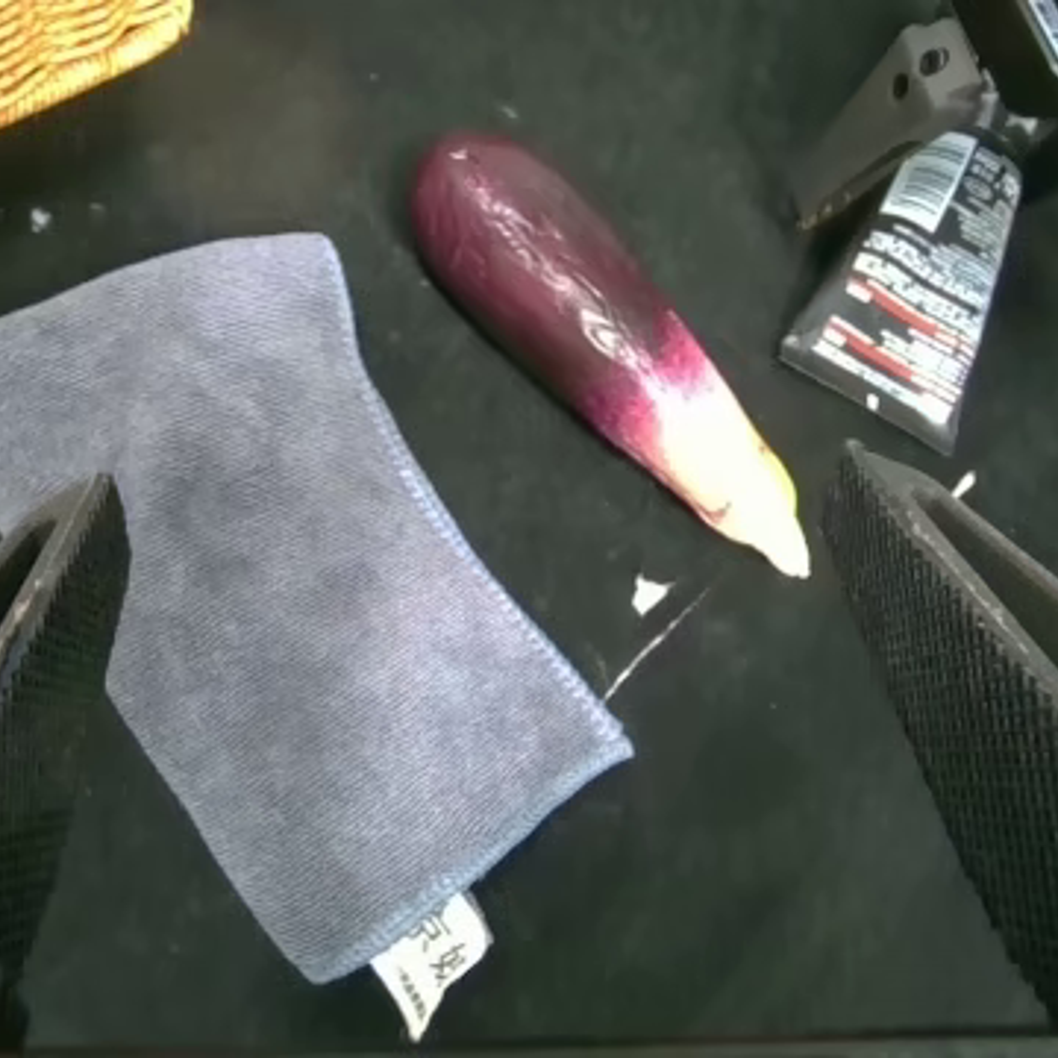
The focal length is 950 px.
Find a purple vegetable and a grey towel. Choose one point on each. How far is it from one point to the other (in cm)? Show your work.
Purple vegetable: at (530, 263), depth ≈ 26.7 cm
Grey towel: at (368, 721), depth ≈ 22.3 cm
Offset across the image ≈ 12.8 cm
Depth offset = 26.7 - 22.3 = 4.4 cm
Straight-line distance = sqrt(offset across the image^2 + depth offset^2) = sqrt(12.8^2 + 4.4^2) = 13.5 cm
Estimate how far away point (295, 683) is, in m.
0.219
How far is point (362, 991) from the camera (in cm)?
22.6
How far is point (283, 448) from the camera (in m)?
0.238
